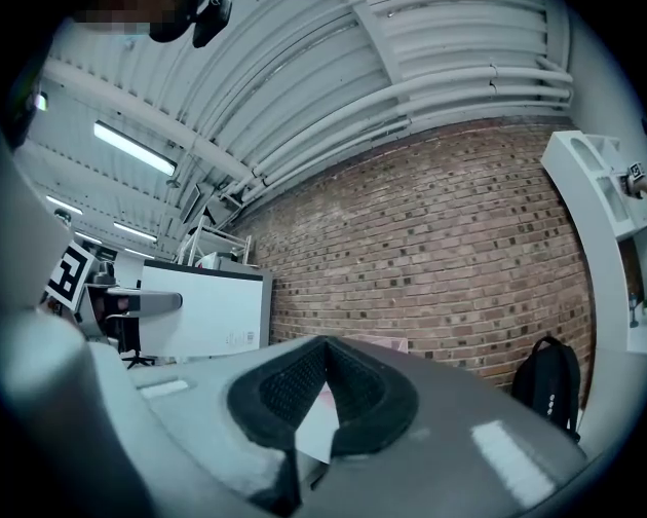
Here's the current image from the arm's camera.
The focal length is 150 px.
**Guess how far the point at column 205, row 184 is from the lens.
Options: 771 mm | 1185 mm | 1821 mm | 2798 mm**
1821 mm

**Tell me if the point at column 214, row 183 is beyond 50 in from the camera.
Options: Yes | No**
Yes

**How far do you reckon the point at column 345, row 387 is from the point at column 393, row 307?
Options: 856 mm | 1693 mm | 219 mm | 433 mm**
856 mm

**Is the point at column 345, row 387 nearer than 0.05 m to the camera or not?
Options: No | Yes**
No

